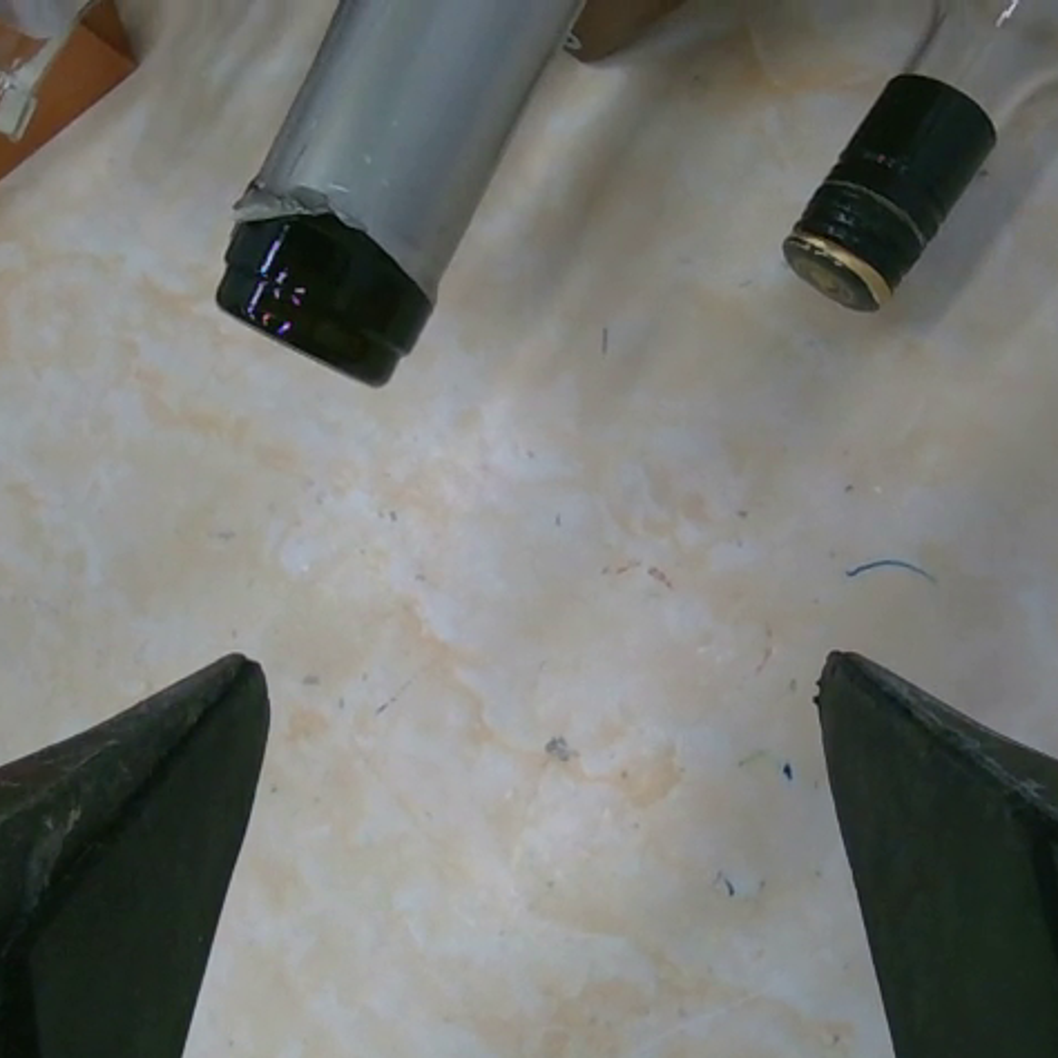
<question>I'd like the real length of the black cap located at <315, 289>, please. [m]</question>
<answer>Approximately 0.028 m.</answer>
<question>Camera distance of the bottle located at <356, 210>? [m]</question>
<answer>The bottle located at <356, 210> sits about 0.126 m away.</answer>
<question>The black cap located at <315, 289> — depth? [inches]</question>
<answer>It's 5.0 in away.</answer>
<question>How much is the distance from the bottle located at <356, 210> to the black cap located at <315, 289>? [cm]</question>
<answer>It comes to 1.1 cm.</answer>
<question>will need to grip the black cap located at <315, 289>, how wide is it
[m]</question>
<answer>I'd put it at 0.018 m.</answer>
